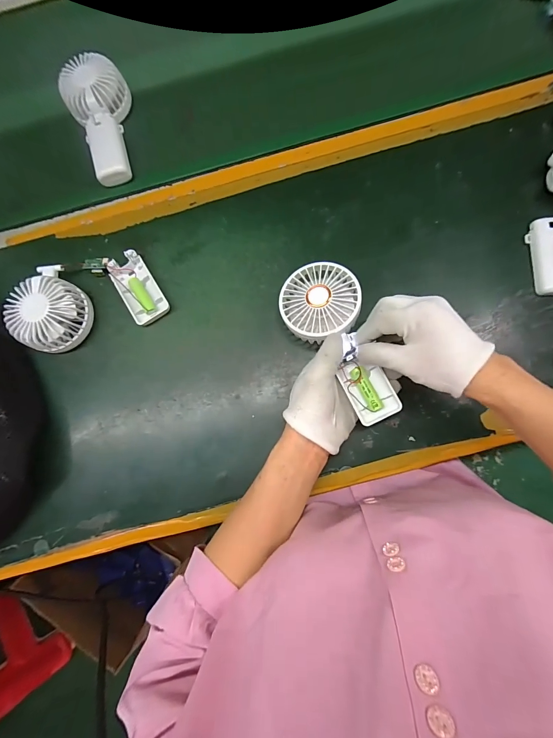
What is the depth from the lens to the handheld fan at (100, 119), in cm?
43.4
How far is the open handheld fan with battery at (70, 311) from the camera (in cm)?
38.6
